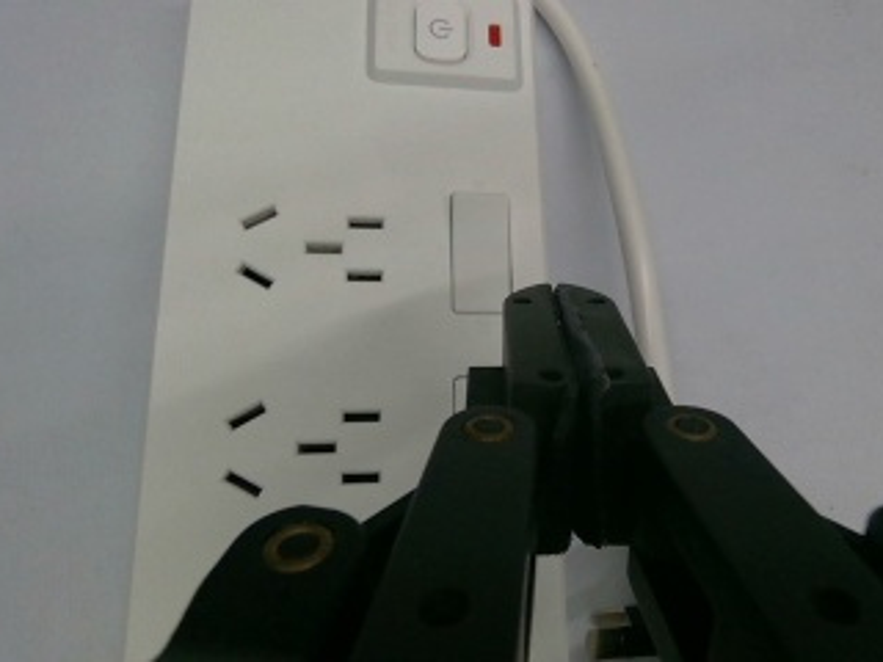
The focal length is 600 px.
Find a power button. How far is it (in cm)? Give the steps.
Position in the image: (445, 51)
Opposite edges: (415, 31), (467, 31)
Size in the image = 467 - 415 = 52 px
Physical size ≈ 1.3 cm
Depth = focal length * physical size / size in the image = 600 * 1.3 / 52 = 15.0 cm
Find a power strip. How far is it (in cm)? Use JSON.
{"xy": [351, 249], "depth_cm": 13.6}
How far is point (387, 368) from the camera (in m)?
0.131
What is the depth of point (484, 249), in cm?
14.1
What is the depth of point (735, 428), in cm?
7.5
